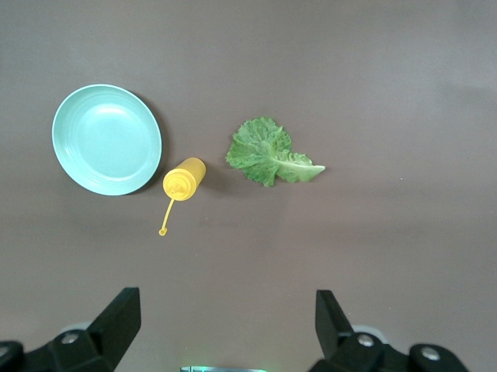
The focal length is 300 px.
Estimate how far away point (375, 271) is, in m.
0.614
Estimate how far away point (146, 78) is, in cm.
53.4
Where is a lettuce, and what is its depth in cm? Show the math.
Position in the image: (267, 153)
Edges: (238, 129), (294, 181)
Size in the image = √((294 − 238)² + (181 − 129)²) = 76 px
Physical size ≈ 13.9 cm
Depth = focal length × physical size / size in the image = 300 × 13.9 / 76 = 54.9 cm
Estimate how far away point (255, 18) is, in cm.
50.8
